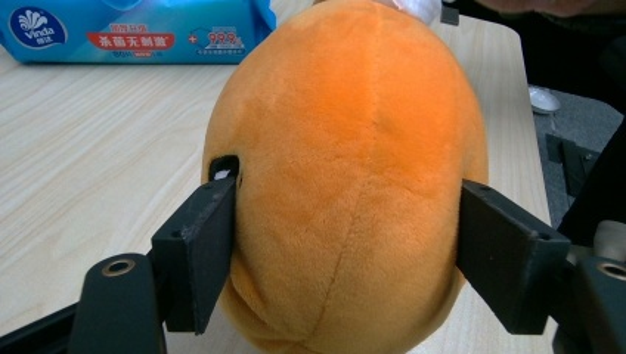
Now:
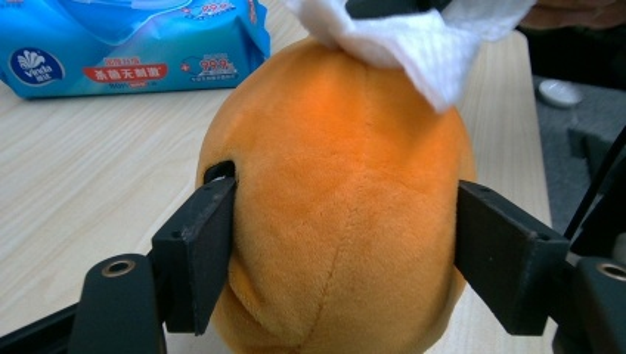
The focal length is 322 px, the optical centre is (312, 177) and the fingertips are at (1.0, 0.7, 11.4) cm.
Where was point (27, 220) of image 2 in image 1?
[29, 179]
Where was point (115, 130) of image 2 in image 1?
[120, 98]
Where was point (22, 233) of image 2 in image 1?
[25, 192]
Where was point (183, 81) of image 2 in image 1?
[189, 54]
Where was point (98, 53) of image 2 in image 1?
[104, 18]
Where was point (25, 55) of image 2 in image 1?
[27, 15]
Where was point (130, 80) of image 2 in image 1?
[135, 49]
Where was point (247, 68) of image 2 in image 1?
[253, 44]
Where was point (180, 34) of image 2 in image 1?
[190, 4]
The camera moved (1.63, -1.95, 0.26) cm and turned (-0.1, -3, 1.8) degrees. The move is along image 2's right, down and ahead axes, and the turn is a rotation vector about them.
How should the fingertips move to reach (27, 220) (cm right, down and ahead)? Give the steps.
Match in image 1: (29, 179)
Lens distortion: small
Without the rotation = (29, 179) rotated by (0.1, 3, -1.8) degrees = (58, 187)
Disparity in y = 187 - 220 = -33 px
Pixels from centre = 187 - 177 = 10 px
Depth = (focal length * move down - pixels from centre * move ahead) / disparity = (322 * (-1.95) - 10 * 0.26) / (-33) = (-627.9 - 2.6) / (-33) = -630.5 / (-33) = 19.1 cm
Right of the camera ≈ -17.2 cm
Down from the camera ≈ 2.6 cm
From the fingertips = (right, down, depth) - fingertips = (-17.2, 2.6, 19.1) - (1.0, 0.7, 11.4) = (-18.2, 1.9, 7.7) cm
Is that point where the fingertips would close? no
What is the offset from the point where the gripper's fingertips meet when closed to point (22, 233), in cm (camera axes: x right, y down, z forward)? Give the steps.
Match in image 1: (25, 192)
Lens distortion: small
Without the rotation = (25, 192) rotated by (0.1, 3, -1.8) degrees = (55, 199)
Disparity in y = 199 - 233 = -34 px
Pixels from centre = 199 - 177 = 22 px
Depth = (focal length * move down - pixels from centre * move ahead) / disparity = (322 * (-1.95) - 22 * 0.26) / (-34) = (-627.9 - 5.72) / (-34) = -633.62 / (-34) = 18.6 cm
Right of the camera ≈ -17.0 cm
Down from the camera ≈ 3.3 cm
From the fingertips = (right, down, depth) - fingertips = (-17.0, 3.3, 18.6) - (1.0, 0.7, 11.4) = (-18.0, 2.6, 7.2) cm
Is that point where the fingertips would close? no
